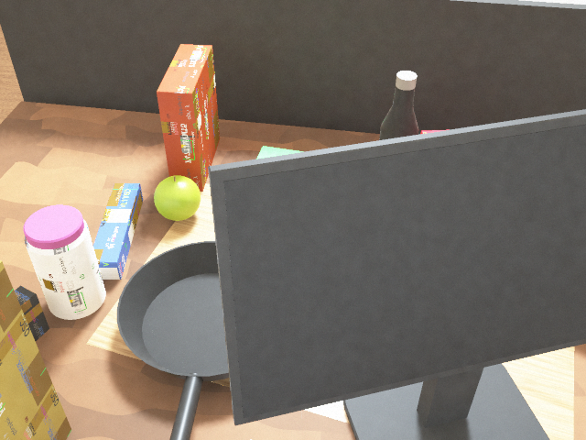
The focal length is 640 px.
### So how far is the jar located at (64, 261) from the box located at (189, 113)?
Approx. 0.319 m.

### So how far is pixel (62, 322) from pixel (335, 7)?
Approx. 0.692 m.

### So how far is pixel (181, 271) from pixel (511, 429)?
Approx. 0.495 m.

